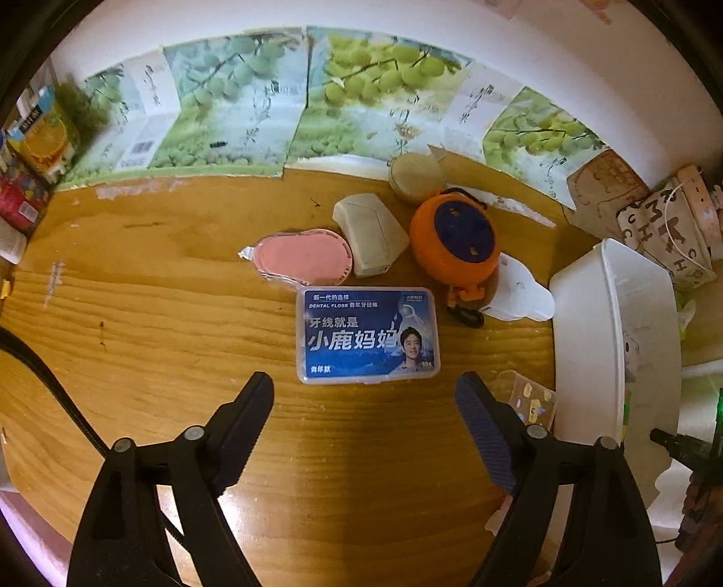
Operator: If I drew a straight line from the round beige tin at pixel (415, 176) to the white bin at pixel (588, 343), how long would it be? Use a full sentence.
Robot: distance from the round beige tin at pixel (415, 176) to the white bin at pixel (588, 343) is roughly 21.4 cm
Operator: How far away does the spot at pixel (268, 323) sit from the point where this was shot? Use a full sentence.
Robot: Along the camera's viewing axis, the spot at pixel (268, 323) is 19.1 cm out.
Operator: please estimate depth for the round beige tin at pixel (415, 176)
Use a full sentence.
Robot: The camera depth at the round beige tin at pixel (415, 176) is 22.4 cm.
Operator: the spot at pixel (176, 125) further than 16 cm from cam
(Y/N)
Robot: Y
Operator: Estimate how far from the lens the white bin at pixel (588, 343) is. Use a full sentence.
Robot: The image puts the white bin at pixel (588, 343) at a depth of 18.0 cm.
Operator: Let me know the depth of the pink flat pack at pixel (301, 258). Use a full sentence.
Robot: The pink flat pack at pixel (301, 258) lies at roughly 18.9 cm from the camera.
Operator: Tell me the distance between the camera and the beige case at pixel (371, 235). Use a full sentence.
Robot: The image puts the beige case at pixel (371, 235) at a depth of 19.4 cm.
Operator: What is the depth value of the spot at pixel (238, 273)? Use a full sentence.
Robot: The camera is separated from the spot at pixel (238, 273) by 19.5 cm.
